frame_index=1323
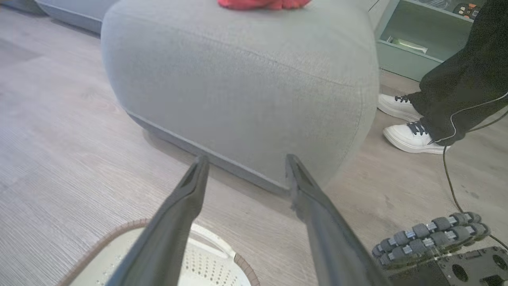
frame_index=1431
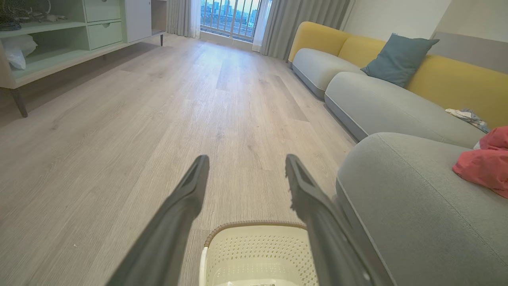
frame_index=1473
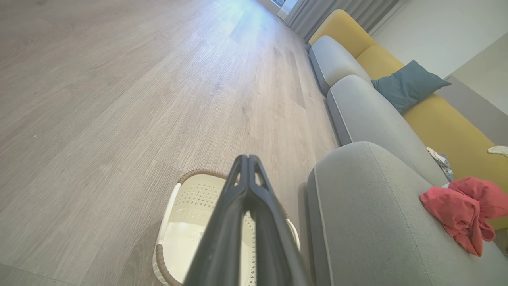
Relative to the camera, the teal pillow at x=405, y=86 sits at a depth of 162.4cm.
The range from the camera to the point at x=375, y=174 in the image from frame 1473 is 55.7cm.
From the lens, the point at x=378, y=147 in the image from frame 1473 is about 65.5cm away.
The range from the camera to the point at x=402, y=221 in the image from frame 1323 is 50.9cm.
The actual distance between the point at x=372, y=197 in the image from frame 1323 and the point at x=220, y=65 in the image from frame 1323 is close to 55.2cm.
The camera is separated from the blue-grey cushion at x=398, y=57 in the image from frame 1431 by 158.6cm.
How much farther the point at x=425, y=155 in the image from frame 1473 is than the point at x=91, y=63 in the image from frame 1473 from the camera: 43.1cm.
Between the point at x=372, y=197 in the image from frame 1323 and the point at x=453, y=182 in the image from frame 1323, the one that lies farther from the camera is the point at x=453, y=182 in the image from frame 1323.
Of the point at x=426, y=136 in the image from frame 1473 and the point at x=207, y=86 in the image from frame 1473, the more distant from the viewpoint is the point at x=426, y=136 in the image from frame 1473.
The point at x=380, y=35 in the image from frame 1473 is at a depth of 300.6cm.
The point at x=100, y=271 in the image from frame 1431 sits 43.3cm from the camera.
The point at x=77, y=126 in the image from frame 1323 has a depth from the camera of 55.6cm.
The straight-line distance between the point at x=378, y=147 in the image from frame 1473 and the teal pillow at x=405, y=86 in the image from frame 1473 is 139.5cm.
